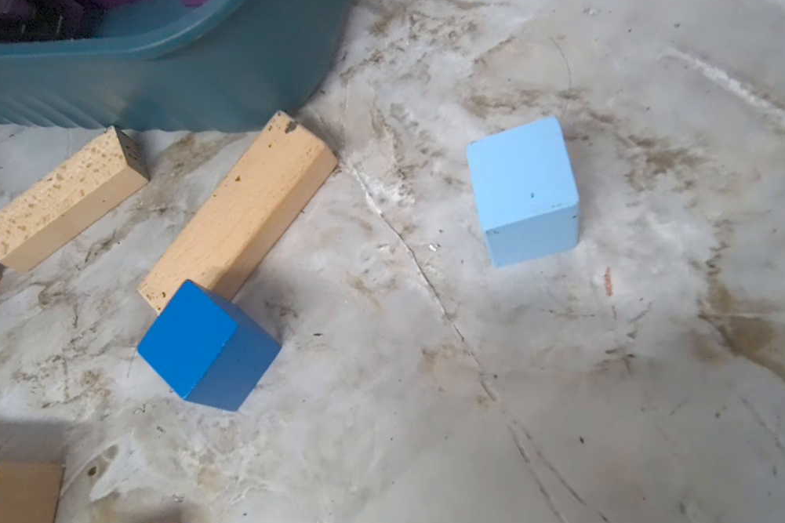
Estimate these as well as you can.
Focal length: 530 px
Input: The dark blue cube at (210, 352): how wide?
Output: 1.6 inches
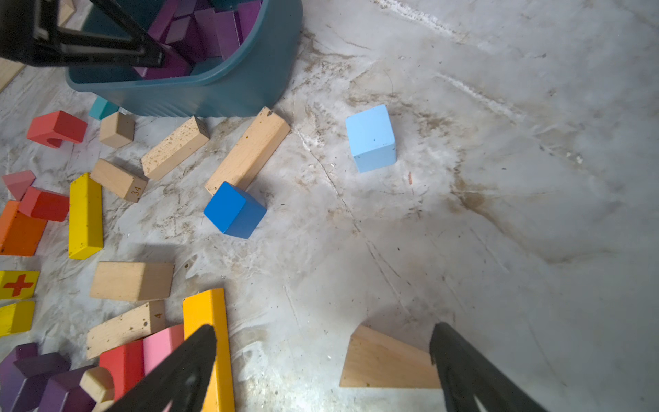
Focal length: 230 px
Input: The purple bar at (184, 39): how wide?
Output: 1.3 inches
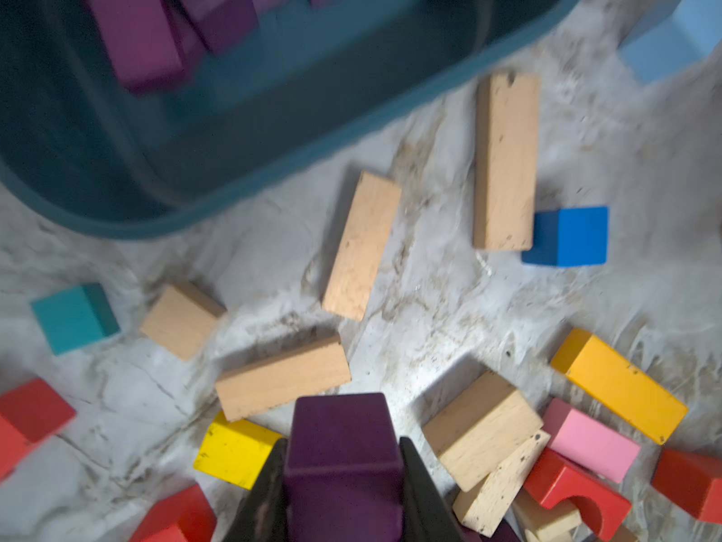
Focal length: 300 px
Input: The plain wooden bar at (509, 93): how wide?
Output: 1.2 inches
